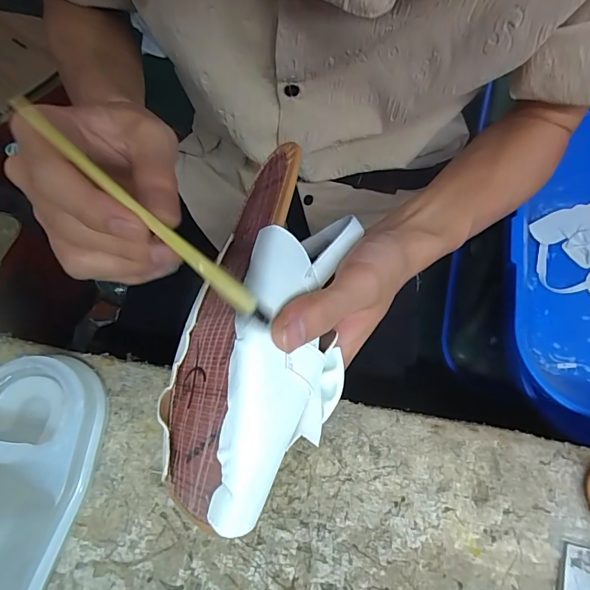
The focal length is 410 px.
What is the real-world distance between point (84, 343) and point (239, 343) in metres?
0.900

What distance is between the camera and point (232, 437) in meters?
0.185

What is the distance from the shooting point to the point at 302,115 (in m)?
0.380

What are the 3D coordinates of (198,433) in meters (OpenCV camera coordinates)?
(-0.049, 0.070, 0.208)

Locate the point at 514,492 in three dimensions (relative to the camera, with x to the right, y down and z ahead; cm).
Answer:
(17.2, 15.5, 32.4)

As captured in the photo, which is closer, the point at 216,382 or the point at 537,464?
the point at 216,382

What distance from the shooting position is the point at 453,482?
32.6cm

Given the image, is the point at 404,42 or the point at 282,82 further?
the point at 282,82

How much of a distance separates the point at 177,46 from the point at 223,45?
3.7 cm

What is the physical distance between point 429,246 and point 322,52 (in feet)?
0.560

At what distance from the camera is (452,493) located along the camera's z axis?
32.3cm

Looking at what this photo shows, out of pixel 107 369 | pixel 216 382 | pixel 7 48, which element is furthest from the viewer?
pixel 7 48

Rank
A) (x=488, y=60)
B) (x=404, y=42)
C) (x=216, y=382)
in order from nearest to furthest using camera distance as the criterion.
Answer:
1. (x=216, y=382)
2. (x=488, y=60)
3. (x=404, y=42)

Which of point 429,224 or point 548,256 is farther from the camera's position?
point 548,256

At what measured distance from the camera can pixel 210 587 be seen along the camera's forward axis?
0.297 metres

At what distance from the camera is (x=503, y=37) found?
0.256 m

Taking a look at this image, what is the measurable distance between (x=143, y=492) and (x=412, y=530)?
207 millimetres

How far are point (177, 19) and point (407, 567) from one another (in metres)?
0.441

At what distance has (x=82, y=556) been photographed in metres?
0.299

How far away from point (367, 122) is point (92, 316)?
0.861m

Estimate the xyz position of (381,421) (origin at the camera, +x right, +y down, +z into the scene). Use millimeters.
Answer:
(72, 104, 339)

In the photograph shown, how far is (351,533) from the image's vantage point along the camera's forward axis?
12.29 inches

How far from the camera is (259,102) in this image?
37.3 centimetres
